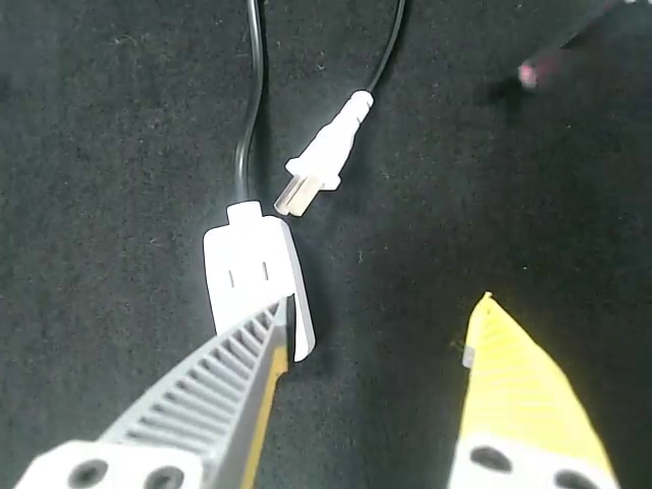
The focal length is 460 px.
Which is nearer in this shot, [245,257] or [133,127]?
[245,257]

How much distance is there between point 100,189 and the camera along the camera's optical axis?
0.180m

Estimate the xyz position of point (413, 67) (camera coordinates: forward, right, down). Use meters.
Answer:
(0.177, 0.037, -0.065)

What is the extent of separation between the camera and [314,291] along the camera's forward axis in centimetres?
16.9

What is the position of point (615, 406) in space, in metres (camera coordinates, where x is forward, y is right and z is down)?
(0.158, 0.102, 0.057)

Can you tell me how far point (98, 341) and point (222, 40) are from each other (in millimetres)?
125

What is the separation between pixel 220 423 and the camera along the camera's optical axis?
0.273 ft

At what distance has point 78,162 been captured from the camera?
0.182 metres

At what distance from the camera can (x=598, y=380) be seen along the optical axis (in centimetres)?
15.9

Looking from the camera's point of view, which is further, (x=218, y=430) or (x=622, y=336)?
(x=622, y=336)

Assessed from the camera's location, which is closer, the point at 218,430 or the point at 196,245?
the point at 218,430

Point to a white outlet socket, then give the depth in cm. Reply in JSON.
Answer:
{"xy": [256, 269], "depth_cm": 15.1}

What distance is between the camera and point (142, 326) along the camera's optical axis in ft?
0.565

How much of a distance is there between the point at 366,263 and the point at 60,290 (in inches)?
4.56

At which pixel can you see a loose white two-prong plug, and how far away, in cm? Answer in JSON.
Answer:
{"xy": [326, 169], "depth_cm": 15.7}

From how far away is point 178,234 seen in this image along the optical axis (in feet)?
0.575

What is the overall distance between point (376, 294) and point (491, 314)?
5.5 centimetres

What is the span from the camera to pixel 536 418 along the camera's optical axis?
0.082 meters

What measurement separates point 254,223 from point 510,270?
9.2cm
